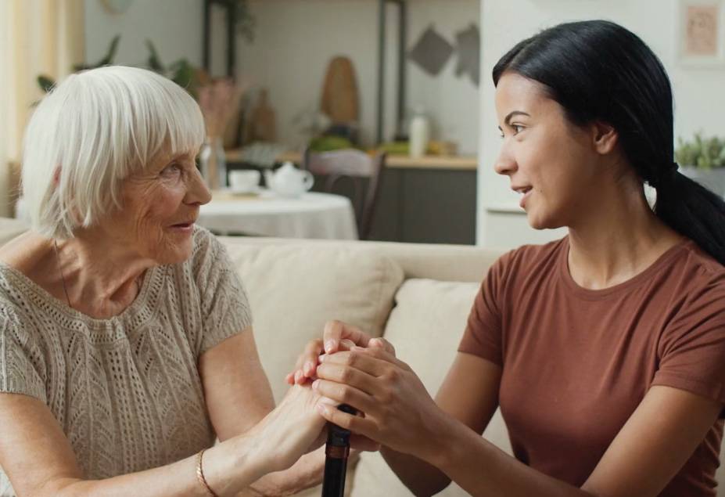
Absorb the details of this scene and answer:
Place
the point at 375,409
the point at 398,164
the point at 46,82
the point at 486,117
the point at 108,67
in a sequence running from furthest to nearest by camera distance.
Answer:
1. the point at 398,164
2. the point at 46,82
3. the point at 486,117
4. the point at 108,67
5. the point at 375,409

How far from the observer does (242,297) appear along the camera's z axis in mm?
1578

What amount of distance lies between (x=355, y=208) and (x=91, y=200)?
3598 millimetres

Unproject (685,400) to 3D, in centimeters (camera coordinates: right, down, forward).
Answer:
(38, 18, 120)

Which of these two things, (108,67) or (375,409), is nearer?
(375,409)

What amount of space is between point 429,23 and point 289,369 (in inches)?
188

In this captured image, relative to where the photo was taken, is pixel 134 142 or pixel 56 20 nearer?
pixel 134 142

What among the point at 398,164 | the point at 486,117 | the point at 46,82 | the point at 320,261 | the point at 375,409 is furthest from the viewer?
the point at 398,164

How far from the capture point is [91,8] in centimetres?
543

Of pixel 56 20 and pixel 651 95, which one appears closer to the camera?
pixel 651 95

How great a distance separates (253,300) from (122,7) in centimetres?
411

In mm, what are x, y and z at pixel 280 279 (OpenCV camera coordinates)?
(-156, 58, 1948)

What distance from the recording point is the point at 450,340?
5.91 ft

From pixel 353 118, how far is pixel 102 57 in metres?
1.66

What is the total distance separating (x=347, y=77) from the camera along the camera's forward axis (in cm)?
648

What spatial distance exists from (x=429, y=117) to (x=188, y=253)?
5.11m

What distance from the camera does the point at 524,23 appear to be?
332 cm

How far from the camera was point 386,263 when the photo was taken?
1.97 m

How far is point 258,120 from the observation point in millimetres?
6625

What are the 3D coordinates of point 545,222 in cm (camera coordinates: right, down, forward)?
(24, -3, 132)

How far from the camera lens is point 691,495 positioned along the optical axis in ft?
4.27

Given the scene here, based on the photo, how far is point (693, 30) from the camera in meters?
3.13

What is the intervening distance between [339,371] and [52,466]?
1.25 feet
